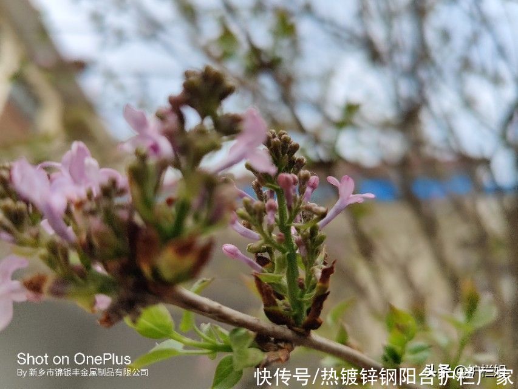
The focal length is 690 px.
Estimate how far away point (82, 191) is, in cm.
10.5
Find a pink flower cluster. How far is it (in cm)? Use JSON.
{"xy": [289, 196], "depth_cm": 11.6}
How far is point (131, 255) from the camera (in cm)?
9.9
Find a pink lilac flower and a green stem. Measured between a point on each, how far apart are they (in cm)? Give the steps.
Pink lilac flower: pixel (81, 174), depth ≈ 10.6 cm
Green stem: pixel (289, 259), depth ≈ 11.8 cm
Difference across the image ≈ 3.5 cm
Depth difference = 11.8 − 10.6 = 1.2 cm
Distance = √(difference across the image² + depth difference²) = √(3.5² + 1.2²) = 3.7 cm
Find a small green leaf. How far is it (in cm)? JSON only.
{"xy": [189, 314], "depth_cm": 12.6}
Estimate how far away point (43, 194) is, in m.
0.10
